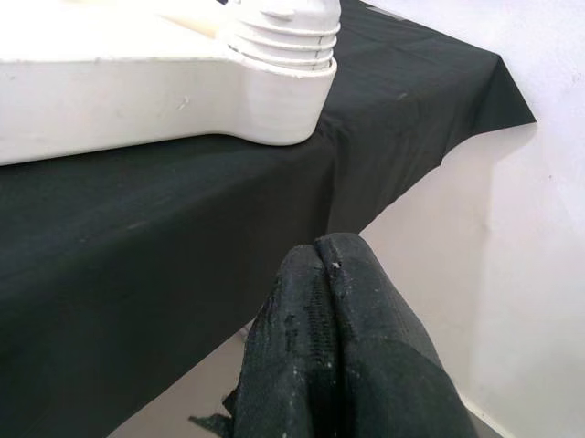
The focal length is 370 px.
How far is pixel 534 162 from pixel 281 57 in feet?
1.54

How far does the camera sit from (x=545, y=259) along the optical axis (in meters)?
0.56

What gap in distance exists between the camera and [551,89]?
47.8 cm

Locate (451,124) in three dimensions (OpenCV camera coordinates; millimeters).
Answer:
(179, -109, 430)

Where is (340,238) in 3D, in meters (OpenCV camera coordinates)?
(0.010, 0.005, 0.087)

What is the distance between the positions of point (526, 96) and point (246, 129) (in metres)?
0.45

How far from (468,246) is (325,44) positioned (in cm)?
53.0

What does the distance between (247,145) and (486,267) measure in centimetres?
54.6

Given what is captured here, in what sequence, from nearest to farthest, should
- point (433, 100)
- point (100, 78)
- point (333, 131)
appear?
point (100, 78)
point (333, 131)
point (433, 100)

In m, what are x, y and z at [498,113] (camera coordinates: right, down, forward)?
(0.279, -0.145, 0.512)

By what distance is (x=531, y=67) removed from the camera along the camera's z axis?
483 mm

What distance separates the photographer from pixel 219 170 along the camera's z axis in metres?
0.21

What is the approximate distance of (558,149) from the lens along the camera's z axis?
0.50 meters

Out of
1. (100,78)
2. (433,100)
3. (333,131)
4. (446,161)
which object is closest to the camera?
(100,78)

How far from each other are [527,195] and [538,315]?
0.21 metres

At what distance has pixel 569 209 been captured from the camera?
51.5 centimetres

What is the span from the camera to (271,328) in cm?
6.5

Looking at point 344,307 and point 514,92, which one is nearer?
point 344,307

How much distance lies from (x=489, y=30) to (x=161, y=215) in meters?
0.52

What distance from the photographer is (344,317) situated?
0.07 metres

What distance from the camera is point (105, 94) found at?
172 mm
